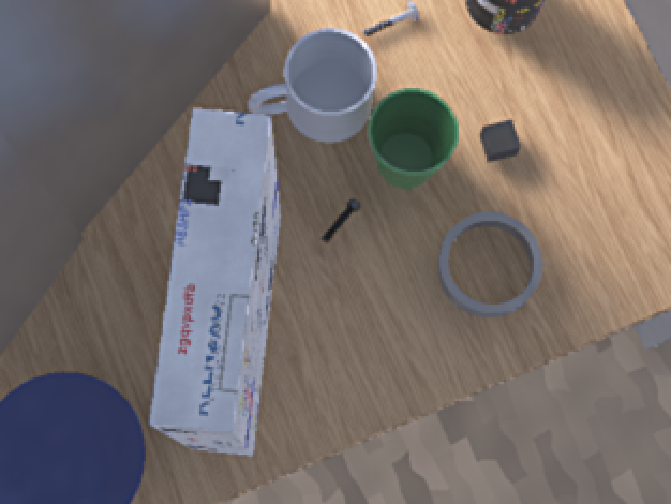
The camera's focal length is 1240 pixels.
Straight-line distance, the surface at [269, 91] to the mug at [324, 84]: 8.9 cm.
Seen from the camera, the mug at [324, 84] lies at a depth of 115.7 cm.
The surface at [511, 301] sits 109.8 cm from the camera.
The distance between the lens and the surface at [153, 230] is 112.9 cm.
